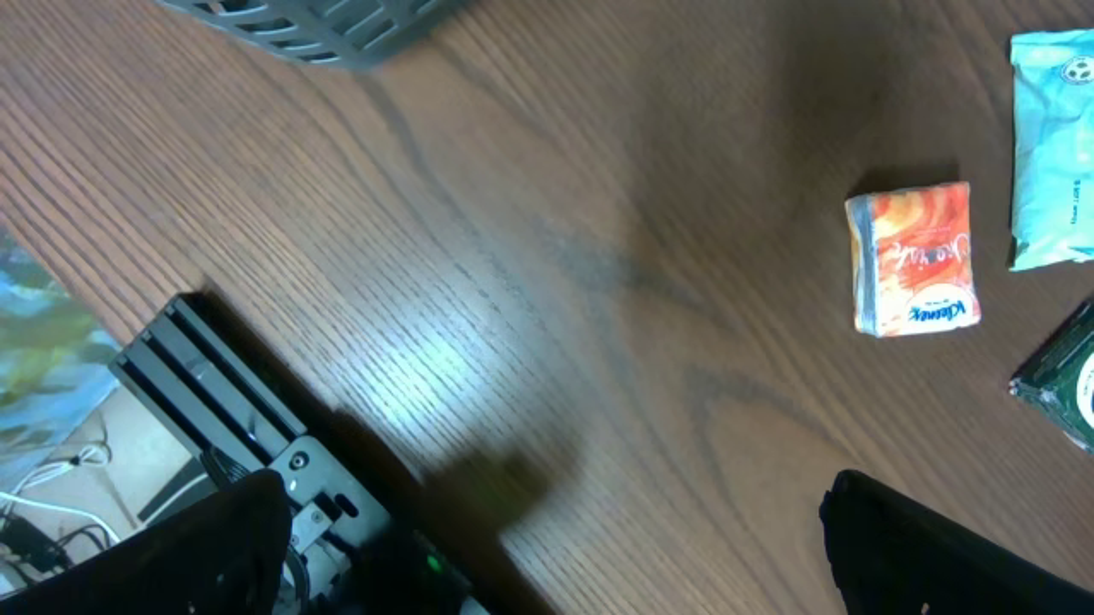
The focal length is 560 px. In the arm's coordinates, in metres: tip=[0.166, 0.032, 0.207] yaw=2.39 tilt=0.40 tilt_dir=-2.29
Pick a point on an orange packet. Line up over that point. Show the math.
Orange packet: pixel (910, 222)
Going straight down, the gripper lands at: (554, 348)
Gap right in the picture ≈ 0.174 m
Gap up in the picture ≈ 0.069 m
Picture right, in the arm's axes = (cos(yaw), sin(yaw)) = (cos(2.39), sin(2.39)) = (-0.731, 0.683)
Picture up, in the arm's axes = (-sin(yaw), cos(yaw)) = (-0.683, -0.731)
Move = gap right * picture right + gap up * picture up = 0.174 * (-0.731, 0.683) + 0.069 * (-0.683, -0.731) = (-0.174, 0.068) m
Goal = tip + move = (0.166, 0.032) + (-0.174, 0.068) = (-0.008, 0.100) m
Length of the move = sqrt((-0.174)^2 + 0.068^2) = 0.187 m
Already lined up (within 0.02 m)? 0.187 >= 0.02, so no
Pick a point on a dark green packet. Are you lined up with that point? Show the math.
Dark green packet: pixel (1053, 376)
Going straight down, the gripper lands at: (554, 348)
Gap right in the picture ≈ 0.261 m
Gap up in the picture ≈ -0.009 m
Picture right, in the arm's axes = (cos(yaw), sin(yaw)) = (cos(2.39), sin(2.39)) = (-0.731, 0.683)
Picture up, in the arm's axes = (-sin(yaw), cos(yaw)) = (-0.683, -0.731)
Move = gap right * picture right + gap up * picture up = 0.261 * (-0.731, 0.683) + (-0.009) * (-0.683, -0.731) = (-0.185, 0.185) m
Goal = tip + move = (0.166, 0.032) + (-0.185, 0.185) = (-0.019, 0.217) m
Length of the move = sqrt((-0.185)^2 + 0.185^2) = 0.262 m
Lined up (within 0.02 m)? 0.262 >= 0.02, so no
